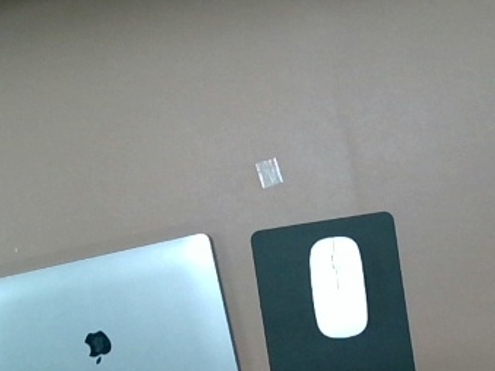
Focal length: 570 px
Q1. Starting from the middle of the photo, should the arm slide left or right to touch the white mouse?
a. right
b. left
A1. a. right

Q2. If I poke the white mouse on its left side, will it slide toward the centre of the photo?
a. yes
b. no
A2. b. no

